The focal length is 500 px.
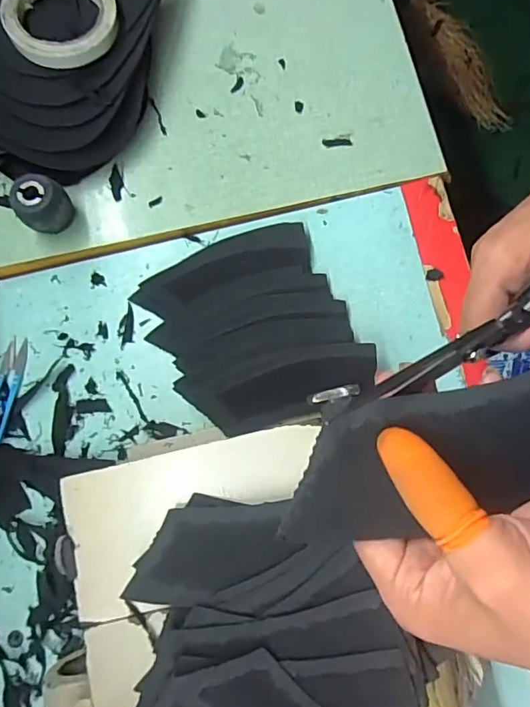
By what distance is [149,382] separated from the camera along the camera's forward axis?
0.484m

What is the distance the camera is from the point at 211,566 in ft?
1.006

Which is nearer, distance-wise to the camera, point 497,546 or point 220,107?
point 497,546

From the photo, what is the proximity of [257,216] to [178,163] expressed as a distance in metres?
0.098

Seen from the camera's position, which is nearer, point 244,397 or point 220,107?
point 244,397

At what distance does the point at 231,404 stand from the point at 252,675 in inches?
8.28

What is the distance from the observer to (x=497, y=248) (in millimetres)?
230

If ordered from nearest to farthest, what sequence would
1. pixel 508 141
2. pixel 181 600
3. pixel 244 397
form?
pixel 181 600, pixel 244 397, pixel 508 141

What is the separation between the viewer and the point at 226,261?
477 millimetres

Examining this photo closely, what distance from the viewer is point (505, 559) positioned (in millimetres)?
160

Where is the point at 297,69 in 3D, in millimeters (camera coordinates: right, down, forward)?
(34, -299, 507)

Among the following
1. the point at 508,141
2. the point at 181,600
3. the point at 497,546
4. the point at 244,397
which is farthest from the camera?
the point at 508,141

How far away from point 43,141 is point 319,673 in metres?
0.486

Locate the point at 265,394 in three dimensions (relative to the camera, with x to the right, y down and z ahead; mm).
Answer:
(1, 37, 451)

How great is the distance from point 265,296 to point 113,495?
230 mm

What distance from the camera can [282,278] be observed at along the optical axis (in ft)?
1.569

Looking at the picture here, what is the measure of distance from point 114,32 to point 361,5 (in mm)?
270

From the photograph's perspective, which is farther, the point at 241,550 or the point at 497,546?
the point at 241,550

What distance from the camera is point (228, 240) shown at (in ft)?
1.611

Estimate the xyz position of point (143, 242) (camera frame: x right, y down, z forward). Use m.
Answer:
(-0.123, -0.113, 0.497)

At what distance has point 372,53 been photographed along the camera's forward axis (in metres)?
0.514

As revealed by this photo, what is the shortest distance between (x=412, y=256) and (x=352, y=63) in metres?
0.222

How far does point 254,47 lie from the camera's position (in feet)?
1.680
